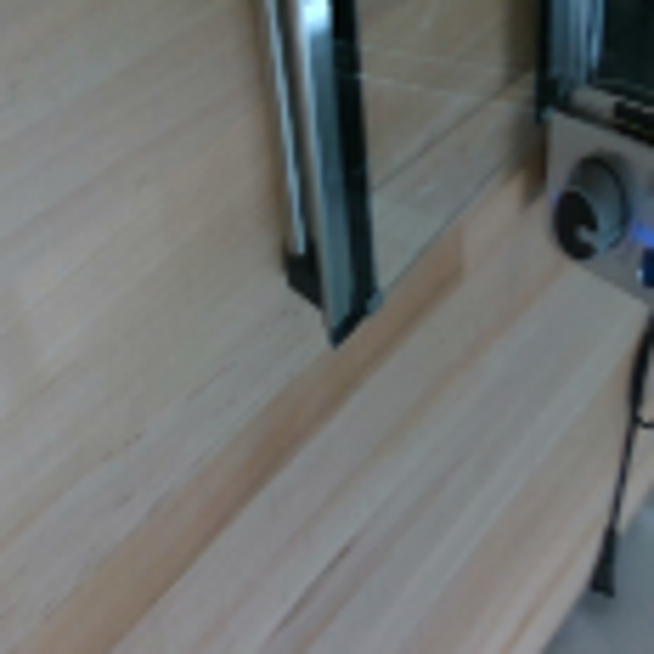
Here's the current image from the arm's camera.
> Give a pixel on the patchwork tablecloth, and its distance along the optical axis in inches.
Not visible
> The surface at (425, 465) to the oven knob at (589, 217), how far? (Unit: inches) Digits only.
6.1
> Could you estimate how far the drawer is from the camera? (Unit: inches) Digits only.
Not in view
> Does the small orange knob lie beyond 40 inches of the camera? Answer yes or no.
Small orange knob not visible
